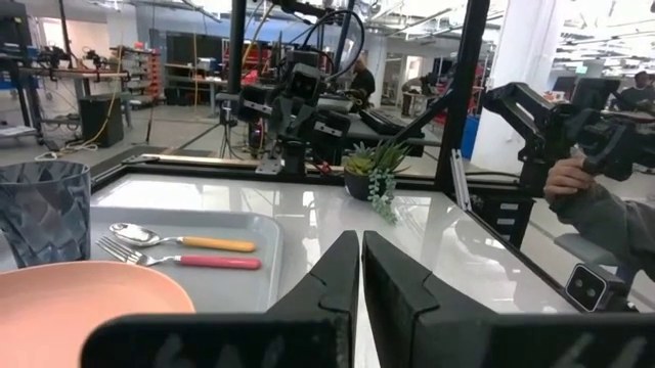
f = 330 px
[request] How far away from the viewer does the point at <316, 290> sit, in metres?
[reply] 0.067 m
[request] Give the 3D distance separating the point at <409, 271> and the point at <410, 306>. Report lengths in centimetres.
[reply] 1.5 cm
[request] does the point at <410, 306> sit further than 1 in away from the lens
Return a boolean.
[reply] True
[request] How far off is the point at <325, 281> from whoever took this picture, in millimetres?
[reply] 71 mm
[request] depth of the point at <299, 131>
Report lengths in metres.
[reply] 0.538 m
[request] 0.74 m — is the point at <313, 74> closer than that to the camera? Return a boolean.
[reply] True
